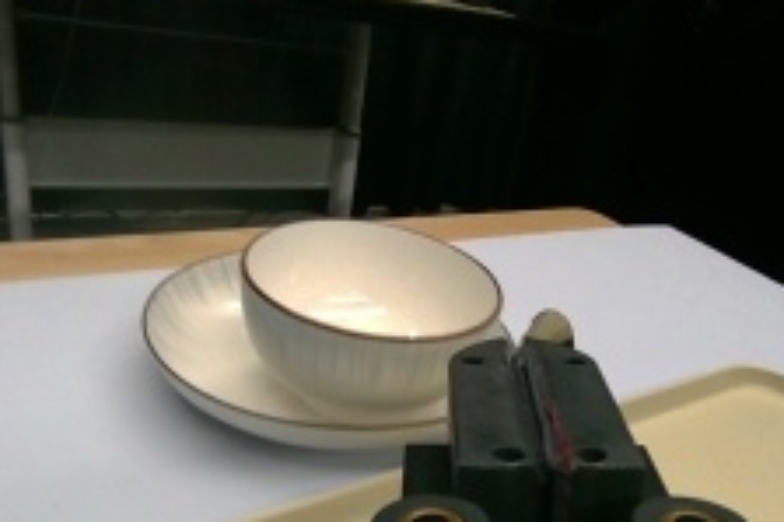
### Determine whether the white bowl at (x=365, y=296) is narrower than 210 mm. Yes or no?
Yes.

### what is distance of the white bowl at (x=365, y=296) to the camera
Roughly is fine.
Maybe 15 in.

